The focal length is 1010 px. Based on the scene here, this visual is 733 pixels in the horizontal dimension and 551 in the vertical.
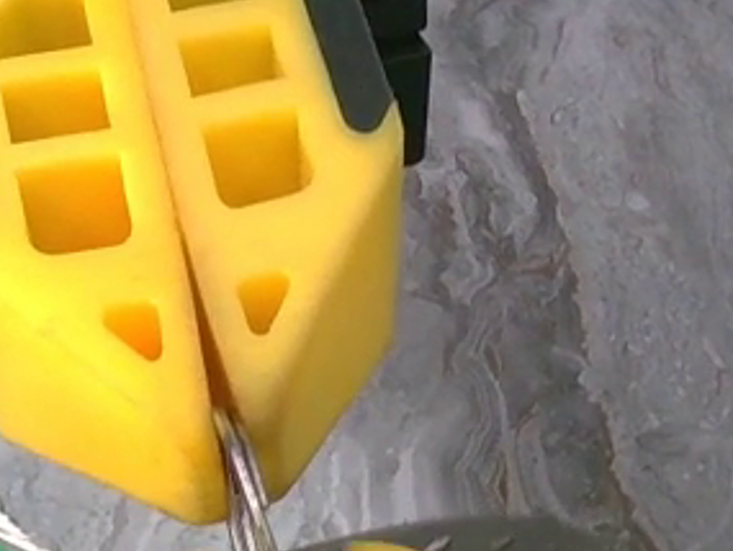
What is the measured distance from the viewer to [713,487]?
1.179ft

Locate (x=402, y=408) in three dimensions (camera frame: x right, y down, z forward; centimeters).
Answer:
(1.2, 4.8, 37.0)

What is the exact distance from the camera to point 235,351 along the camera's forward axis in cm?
9.2

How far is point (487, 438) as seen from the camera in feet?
1.19

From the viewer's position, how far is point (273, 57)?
0.11m

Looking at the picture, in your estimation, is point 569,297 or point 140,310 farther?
point 569,297

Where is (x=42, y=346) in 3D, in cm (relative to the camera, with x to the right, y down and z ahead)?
(-3.0, 0.7, 9.2)

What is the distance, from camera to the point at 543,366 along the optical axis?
387mm

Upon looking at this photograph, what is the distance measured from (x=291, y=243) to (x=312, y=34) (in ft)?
0.09

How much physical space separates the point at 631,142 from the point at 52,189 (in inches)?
16.33

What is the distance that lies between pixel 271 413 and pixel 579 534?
0.825ft

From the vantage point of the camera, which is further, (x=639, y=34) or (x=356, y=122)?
(x=639, y=34)

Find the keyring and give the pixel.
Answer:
[250,503]

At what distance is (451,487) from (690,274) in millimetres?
147

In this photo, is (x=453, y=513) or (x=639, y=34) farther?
(x=639, y=34)

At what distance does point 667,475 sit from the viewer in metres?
0.36

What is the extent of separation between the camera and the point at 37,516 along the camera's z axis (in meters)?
0.33

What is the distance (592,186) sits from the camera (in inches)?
17.98
